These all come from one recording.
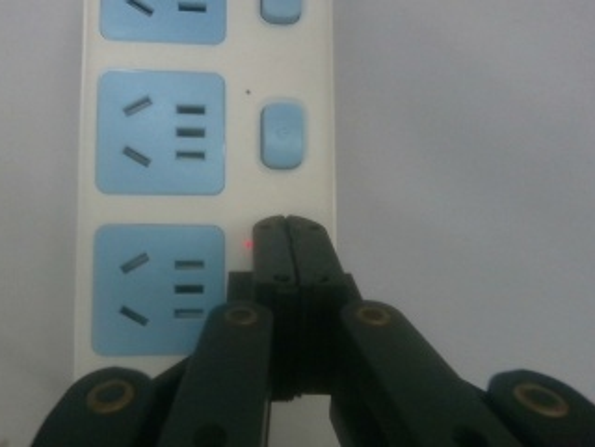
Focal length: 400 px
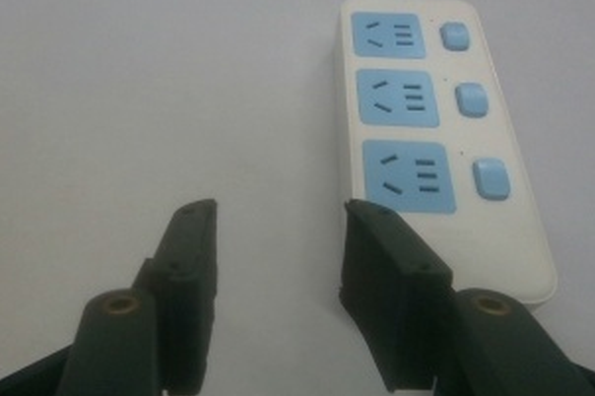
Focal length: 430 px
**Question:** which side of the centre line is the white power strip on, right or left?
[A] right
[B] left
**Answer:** A

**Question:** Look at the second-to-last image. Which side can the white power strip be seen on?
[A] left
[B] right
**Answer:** A

